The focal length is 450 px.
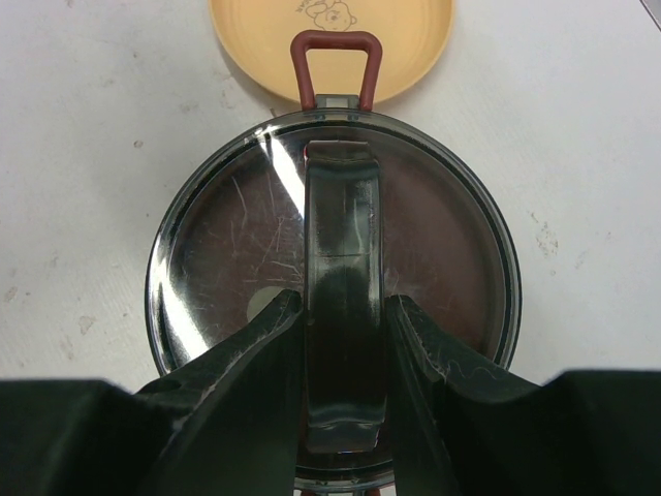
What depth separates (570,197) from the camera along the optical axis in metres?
0.368

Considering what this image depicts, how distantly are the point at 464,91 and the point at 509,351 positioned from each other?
0.277m

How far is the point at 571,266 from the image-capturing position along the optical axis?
14.11 inches

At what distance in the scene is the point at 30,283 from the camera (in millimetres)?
344

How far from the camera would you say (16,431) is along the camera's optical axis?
32 millimetres

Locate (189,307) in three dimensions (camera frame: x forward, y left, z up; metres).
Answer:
(0.177, 0.054, -0.023)

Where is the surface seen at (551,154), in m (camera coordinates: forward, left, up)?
(0.373, -0.189, 0.080)

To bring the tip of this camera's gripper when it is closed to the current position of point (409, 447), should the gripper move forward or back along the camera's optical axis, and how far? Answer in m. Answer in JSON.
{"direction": "back", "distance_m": 0.062}

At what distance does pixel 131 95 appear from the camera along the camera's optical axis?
37.0cm

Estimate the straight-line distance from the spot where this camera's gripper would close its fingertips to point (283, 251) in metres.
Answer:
0.040

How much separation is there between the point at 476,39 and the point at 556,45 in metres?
0.074

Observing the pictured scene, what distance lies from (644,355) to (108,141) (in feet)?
1.525

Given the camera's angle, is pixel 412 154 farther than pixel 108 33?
No

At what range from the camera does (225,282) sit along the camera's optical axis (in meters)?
0.178

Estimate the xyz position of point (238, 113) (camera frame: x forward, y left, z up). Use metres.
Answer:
(0.370, 0.075, 0.110)

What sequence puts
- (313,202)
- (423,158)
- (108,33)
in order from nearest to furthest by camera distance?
1. (313,202)
2. (423,158)
3. (108,33)

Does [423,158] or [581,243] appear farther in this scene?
[581,243]

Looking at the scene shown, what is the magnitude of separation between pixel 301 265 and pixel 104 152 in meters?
0.262

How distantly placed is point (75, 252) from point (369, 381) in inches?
11.87

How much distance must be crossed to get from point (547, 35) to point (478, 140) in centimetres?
12.3

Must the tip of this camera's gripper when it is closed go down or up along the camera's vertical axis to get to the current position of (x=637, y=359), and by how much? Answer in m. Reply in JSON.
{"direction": "down", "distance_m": 0.072}

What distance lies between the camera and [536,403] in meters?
0.037

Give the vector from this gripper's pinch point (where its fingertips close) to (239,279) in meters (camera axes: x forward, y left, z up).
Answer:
(0.029, 0.040, 0.006)

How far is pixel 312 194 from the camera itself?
137mm

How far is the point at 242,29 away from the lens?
0.375 m

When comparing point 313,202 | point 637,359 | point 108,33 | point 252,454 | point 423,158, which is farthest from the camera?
point 108,33
